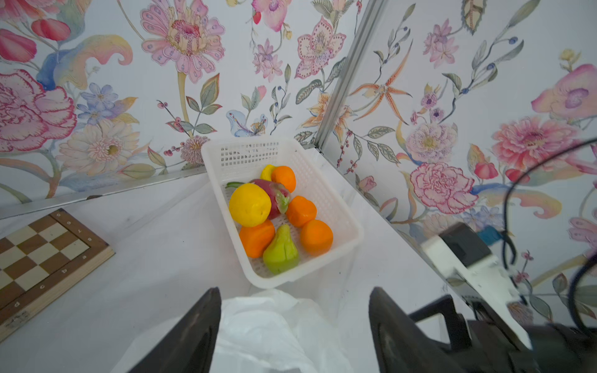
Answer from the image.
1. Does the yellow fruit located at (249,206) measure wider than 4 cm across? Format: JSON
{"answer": true}
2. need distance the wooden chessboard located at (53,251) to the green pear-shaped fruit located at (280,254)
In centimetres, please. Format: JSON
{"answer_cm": 36.0}
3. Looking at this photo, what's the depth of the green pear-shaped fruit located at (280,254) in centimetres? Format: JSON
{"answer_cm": 39.5}
